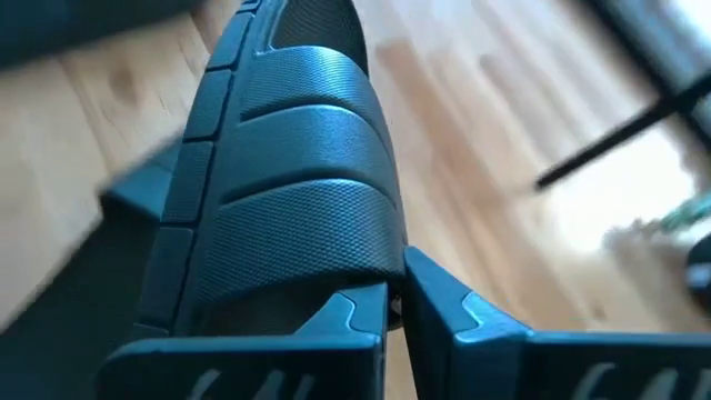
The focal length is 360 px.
(1) Need depth of the black slide located at [294, 178] from the camera.
Solution: 95 millimeters
(2) What depth does the camera see the point at [647, 105] at?
Solution: 384 millimeters
(3) Check: the point at [450, 145] nearer than 700 millimeters to camera? (yes/no)
Solution: Yes
